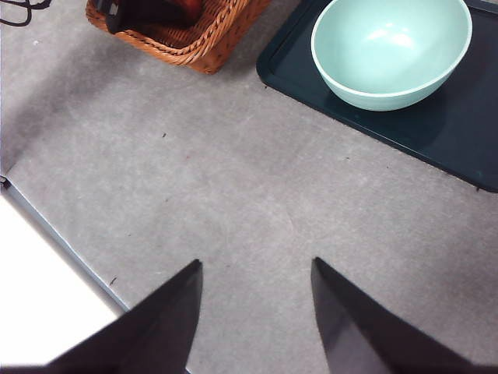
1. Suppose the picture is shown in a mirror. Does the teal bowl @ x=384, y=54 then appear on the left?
Yes.
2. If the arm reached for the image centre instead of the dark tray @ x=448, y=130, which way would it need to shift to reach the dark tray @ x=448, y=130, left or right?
Right.
